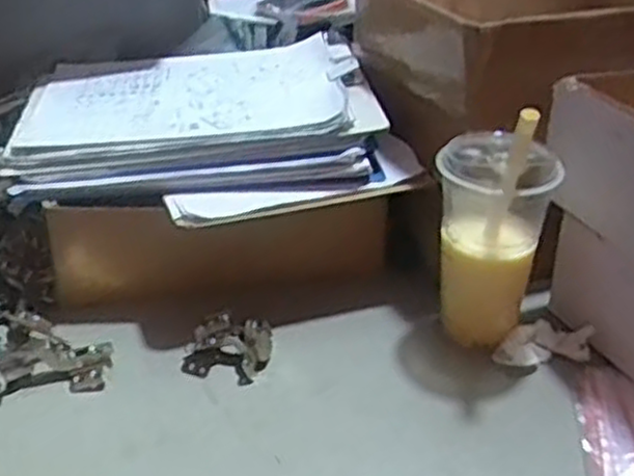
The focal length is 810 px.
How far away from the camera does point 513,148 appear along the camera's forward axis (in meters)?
0.580

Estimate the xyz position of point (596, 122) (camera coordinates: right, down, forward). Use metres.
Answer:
(0.205, -0.085, 0.596)

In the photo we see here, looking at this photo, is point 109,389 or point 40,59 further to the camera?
point 40,59

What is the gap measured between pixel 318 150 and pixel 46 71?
0.338 metres

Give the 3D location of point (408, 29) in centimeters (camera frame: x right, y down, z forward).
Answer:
(8.1, -18.4, 71.8)

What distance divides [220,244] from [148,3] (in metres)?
0.316

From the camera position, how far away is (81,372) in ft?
2.037

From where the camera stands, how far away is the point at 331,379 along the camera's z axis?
629 millimetres

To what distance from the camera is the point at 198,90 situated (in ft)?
2.558

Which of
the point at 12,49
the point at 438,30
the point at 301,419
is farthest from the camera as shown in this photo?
the point at 12,49

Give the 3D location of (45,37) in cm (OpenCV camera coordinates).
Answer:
(-28.4, -20.8, 84.6)

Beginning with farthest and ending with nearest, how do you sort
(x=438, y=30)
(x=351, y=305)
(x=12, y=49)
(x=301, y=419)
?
(x=12, y=49) → (x=351, y=305) → (x=438, y=30) → (x=301, y=419)

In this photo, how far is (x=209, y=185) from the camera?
67.9cm

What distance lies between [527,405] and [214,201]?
0.964ft

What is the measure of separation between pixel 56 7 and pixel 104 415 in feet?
1.477

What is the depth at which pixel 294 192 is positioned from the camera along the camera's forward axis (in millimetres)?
680

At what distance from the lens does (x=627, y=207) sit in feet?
1.912

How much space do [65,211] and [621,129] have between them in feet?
1.411

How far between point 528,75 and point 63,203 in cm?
39.4

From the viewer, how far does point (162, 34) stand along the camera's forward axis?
88.7 centimetres

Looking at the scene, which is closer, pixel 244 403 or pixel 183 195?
pixel 244 403

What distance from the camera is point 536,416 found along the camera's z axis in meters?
0.593
